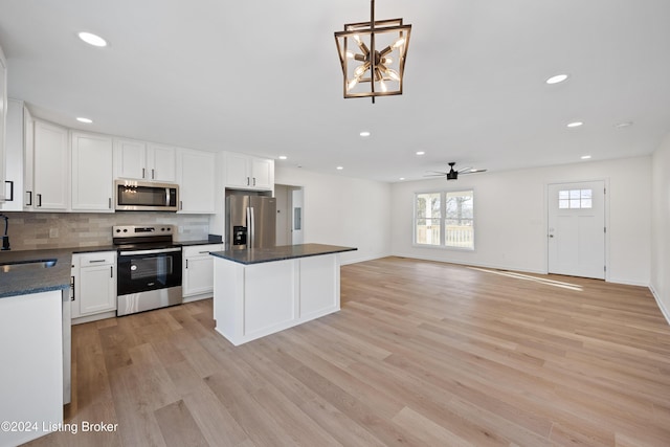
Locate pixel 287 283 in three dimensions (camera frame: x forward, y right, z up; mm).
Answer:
(3219, -568, -712)

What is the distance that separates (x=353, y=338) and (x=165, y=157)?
3.75m

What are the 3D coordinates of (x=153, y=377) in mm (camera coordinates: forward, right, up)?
(2217, -1493, -1265)

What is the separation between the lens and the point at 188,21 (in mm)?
1558

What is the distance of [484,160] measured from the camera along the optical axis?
5379 mm

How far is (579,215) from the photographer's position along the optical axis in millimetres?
5711

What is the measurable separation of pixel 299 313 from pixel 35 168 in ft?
11.3

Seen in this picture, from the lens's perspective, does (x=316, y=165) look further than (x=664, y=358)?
Yes

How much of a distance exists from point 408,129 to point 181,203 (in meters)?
3.56

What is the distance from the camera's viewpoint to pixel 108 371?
230 cm

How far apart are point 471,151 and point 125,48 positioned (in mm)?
4651

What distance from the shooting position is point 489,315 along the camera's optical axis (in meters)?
3.60

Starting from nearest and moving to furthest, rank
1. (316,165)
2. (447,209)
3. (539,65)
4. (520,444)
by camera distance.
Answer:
(520,444)
(539,65)
(316,165)
(447,209)

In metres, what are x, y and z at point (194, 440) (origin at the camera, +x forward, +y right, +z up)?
(1.60, -0.84, -1.29)

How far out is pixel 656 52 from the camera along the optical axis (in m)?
1.84

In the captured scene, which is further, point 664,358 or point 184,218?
point 184,218

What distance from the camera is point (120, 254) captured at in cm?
346

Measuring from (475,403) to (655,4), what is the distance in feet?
8.47

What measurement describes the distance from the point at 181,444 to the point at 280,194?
5593 mm

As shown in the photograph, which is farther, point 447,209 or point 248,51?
point 447,209

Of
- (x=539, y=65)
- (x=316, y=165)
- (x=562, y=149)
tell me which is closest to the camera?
(x=539, y=65)

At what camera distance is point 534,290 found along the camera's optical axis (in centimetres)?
480

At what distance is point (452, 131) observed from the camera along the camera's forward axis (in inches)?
139
